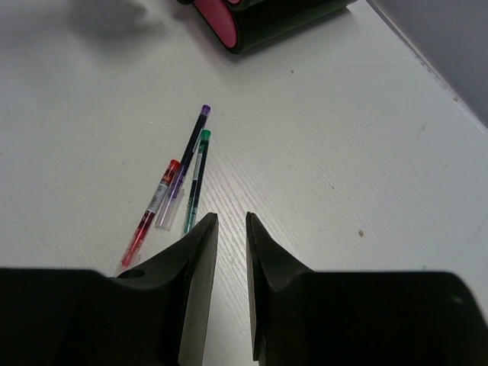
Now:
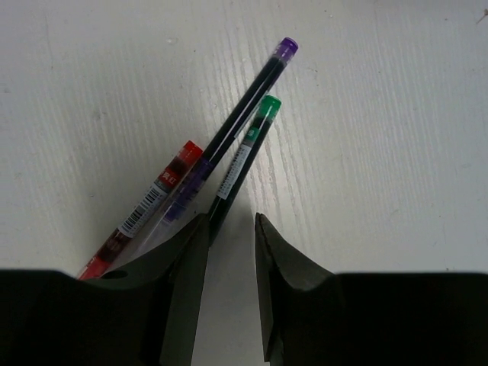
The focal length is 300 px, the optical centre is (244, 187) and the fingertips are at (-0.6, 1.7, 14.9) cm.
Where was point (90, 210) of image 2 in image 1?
[129, 208]
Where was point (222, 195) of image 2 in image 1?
[195, 178]
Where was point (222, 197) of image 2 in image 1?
[195, 179]
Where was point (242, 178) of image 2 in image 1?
[202, 169]
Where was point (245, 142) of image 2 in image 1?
[199, 152]
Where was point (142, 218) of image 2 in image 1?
[157, 201]
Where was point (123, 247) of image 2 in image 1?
[152, 219]
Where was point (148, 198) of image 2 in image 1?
[158, 190]
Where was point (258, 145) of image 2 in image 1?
[206, 151]
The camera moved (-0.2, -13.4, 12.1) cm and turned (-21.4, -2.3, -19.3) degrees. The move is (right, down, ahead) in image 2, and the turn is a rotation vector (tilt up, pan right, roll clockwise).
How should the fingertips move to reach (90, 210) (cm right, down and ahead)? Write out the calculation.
In image 1: (129, 208)
Lens distortion: small
Corrected for the turn = (129, 208) rotated by (21.4, 2.3, 19.3) degrees = (154, 55)
Disparity in y = 55 − 210 = -155 px
Pixels from centre = 55 − 187 = -132 px
Depth = (focal length × move down − pixels from centre × move ahead) / disparity = (300 × (-13.4) − (-132) × 12.1) / (-155) = (-4020 − (-1597.2)) / (-155) = -2422.8 / (-155) = 15.6 cm
Right of the camera = (x − centre x) × depth / focal length = (90 − 244) × 15.6 / 300 = -8.0 cm
Down from the camera = (y − centre y) × depth / focal length = (210 − 187) × 15.6 / 300 = 1.2 cm
From the fingertips = (right, down, depth) − fingertips = (-8.0, 1.2, 15.6) − (-0.6, 1.7, 14.9) = (-7.4, -0.5, 0.7) cm
If I closed now, would that point be between the fingertips? no
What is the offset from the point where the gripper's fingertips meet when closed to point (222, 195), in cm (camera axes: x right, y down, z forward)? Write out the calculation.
In image 1: (195, 178)
Lens distortion: small
Corrected for the turn = (195, 178) rotated by (21.4, 2.3, 19.3) degrees = (229, 46)
Disparity in y = 46 − 195 = -149 px
Pixels from centre = 46 − 187 = -141 px
Depth = (focal length × move down − pixels from centre × move ahead) / disparity = (300 × (-13.4) − (-141) × 12.1) / (-149) = (-4020 − (-1706.1)) / (-149) = -2313.9 / (-149) = 15.5 cm
Right of the camera = (x − centre x) × depth / focal length = (222 − 244) × 15.5 / 300 = -1.1 cm
Down from the camera = (y − centre y) × depth / focal length = (195 − 187) × 15.5 / 300 = 0.4 cm
From the fingertips = (right, down, depth) − fingertips = (-1.1, 0.4, 15.5) − (-0.6, 1.7, 14.9) = (-0.5, -1.3, 0.6) cm
If I closed now, would that point be between the fingertips? maybe
